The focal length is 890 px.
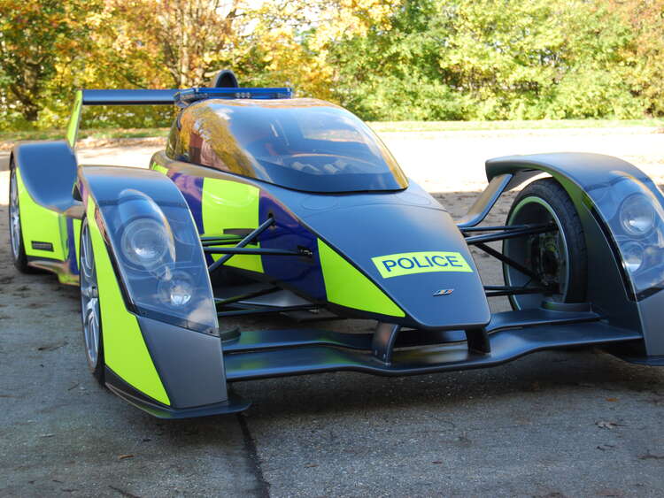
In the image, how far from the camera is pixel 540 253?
531 centimetres

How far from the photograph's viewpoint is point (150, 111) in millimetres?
23156

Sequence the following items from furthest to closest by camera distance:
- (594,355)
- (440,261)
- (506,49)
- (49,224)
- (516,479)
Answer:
(506,49) > (49,224) > (594,355) > (440,261) > (516,479)

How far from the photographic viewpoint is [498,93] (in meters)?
26.4

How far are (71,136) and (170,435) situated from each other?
4.05m

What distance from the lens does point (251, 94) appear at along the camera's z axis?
6.22 m

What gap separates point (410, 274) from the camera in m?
3.95

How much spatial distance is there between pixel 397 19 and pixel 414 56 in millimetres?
1196

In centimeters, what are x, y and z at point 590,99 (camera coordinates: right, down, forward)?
(766, -443, 2627)

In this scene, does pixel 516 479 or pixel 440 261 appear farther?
pixel 440 261

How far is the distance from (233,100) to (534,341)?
8.60 feet

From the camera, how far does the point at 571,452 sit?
11.5ft

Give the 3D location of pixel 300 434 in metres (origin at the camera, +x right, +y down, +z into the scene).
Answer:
(-0.13, 0.78, 3.74)

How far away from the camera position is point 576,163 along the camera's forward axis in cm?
491

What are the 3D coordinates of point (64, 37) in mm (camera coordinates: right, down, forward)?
(-6271, -4955, 20781)

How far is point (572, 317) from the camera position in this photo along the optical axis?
456cm

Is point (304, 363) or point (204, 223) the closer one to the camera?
point (304, 363)

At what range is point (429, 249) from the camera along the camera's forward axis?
415cm

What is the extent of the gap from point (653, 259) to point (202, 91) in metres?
3.32

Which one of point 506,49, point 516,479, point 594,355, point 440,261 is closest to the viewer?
point 516,479

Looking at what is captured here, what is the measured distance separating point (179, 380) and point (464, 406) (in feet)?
4.34

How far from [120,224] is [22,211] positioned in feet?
11.3
